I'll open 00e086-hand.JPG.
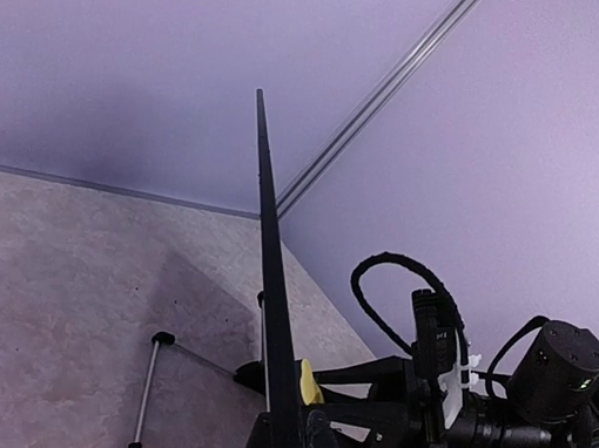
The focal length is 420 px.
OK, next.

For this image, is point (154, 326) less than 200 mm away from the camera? Nope.
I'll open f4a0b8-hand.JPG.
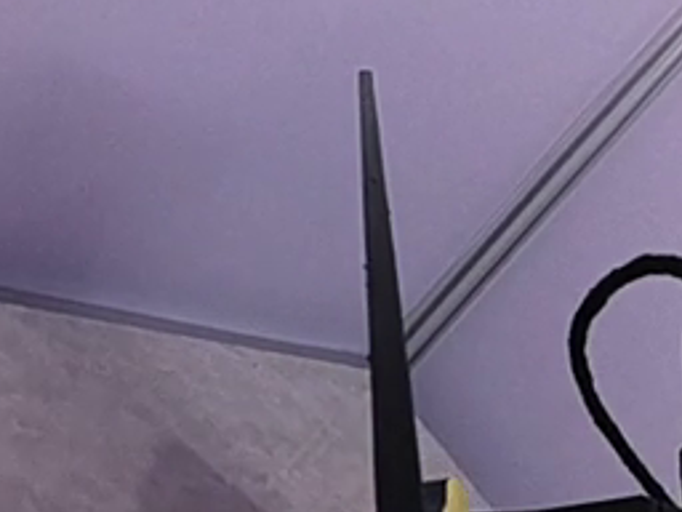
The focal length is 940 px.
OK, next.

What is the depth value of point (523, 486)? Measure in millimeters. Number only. 870
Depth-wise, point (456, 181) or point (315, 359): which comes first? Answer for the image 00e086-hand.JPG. point (315, 359)
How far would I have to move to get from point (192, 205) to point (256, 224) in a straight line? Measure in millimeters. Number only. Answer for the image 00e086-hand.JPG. 178
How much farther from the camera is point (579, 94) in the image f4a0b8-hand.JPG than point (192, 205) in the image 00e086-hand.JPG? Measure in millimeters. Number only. 152
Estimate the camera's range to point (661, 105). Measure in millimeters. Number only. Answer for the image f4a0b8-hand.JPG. 862
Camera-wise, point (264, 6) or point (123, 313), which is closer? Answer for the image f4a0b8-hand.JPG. point (264, 6)
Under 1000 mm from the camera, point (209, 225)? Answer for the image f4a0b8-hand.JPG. Yep.
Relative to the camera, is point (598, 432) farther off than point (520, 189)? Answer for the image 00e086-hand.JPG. Nope.
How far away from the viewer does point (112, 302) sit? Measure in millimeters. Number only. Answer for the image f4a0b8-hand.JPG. 656
